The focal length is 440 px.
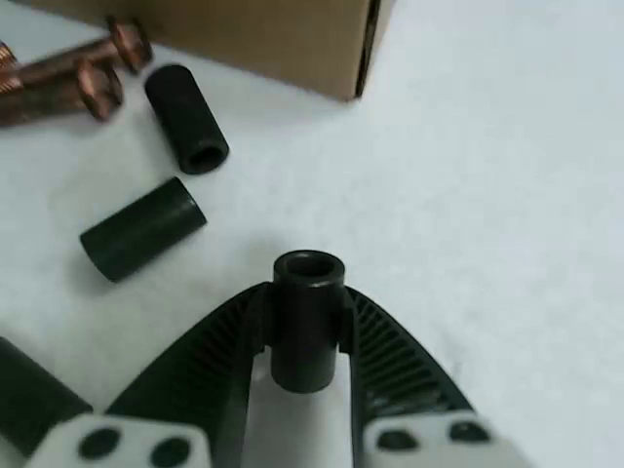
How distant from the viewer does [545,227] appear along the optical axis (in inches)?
6.12

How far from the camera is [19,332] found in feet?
0.45

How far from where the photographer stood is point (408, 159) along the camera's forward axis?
0.16 metres

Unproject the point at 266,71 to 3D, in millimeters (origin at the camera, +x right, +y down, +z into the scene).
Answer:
(-21, -64, 173)

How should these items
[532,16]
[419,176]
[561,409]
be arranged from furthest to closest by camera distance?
[532,16] → [419,176] → [561,409]

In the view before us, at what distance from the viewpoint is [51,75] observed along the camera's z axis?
0.519ft

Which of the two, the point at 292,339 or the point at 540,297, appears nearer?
the point at 292,339

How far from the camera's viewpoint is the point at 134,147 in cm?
16.1

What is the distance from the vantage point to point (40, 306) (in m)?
0.14

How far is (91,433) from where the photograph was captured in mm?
73

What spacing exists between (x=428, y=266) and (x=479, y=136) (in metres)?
0.06

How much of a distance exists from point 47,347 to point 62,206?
0.05 metres

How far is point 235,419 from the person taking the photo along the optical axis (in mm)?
90

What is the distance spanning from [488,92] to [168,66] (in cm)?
12.2

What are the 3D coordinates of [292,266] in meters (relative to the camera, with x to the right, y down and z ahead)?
(-0.008, 0.009, 0.127)

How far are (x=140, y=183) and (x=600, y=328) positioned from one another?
0.532 feet

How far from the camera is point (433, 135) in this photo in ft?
0.55

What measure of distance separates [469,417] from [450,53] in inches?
5.90

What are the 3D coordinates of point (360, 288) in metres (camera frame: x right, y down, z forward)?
(0.013, 0.018, 0.145)

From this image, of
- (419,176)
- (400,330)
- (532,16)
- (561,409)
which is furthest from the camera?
(532,16)

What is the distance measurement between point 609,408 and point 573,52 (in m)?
0.14

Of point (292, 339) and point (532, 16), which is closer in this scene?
point (292, 339)

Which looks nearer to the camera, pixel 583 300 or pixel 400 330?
pixel 400 330
